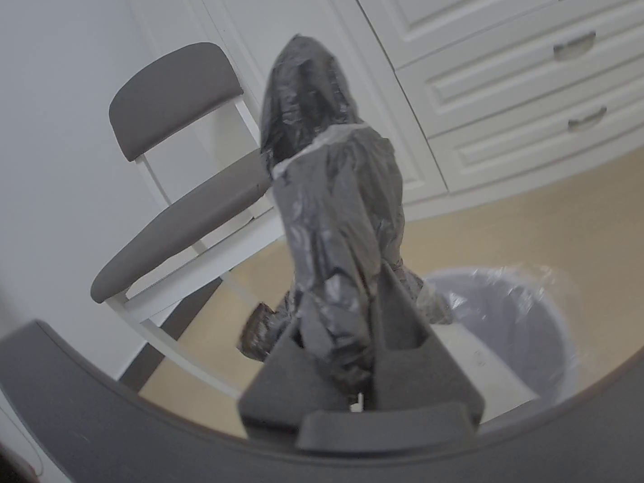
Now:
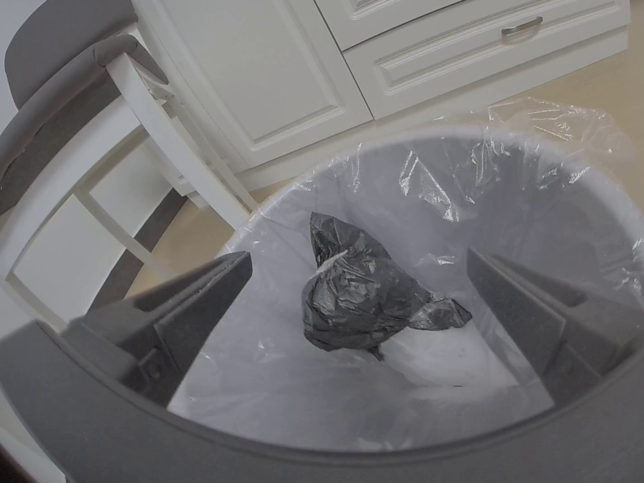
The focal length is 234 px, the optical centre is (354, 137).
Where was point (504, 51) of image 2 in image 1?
[570, 138]
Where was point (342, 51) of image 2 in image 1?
[427, 138]
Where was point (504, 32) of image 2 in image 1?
[570, 123]
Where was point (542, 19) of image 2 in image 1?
[606, 108]
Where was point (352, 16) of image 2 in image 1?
[438, 111]
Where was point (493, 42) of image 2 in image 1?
[560, 131]
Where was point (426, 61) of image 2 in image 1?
[499, 148]
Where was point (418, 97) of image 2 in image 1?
[489, 177]
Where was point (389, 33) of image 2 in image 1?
[469, 125]
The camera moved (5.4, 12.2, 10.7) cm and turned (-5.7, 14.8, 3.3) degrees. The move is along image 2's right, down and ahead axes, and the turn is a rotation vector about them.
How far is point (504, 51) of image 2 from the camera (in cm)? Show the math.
Match in image 1: (570, 138)
Lens distortion: too large to triangulate
Estimated depth ≈ 45.8 cm
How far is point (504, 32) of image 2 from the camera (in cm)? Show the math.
Match in image 1: (570, 123)
Lens distortion: too large to triangulate
Estimated depth ≈ 43.5 cm
